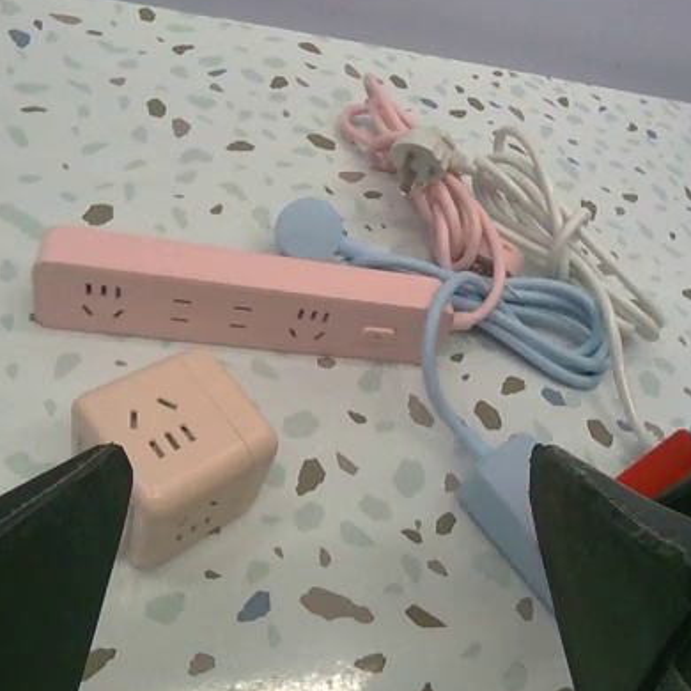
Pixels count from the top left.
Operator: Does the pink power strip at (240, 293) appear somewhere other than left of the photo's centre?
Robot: no
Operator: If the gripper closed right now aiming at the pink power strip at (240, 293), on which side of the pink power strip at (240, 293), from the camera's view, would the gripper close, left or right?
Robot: right
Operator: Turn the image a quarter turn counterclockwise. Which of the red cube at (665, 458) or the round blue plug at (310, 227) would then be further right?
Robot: the red cube
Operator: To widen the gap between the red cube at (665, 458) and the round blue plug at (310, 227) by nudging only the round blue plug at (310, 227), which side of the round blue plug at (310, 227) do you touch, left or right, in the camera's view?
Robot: right
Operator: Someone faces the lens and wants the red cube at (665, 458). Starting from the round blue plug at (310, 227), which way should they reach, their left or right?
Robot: left
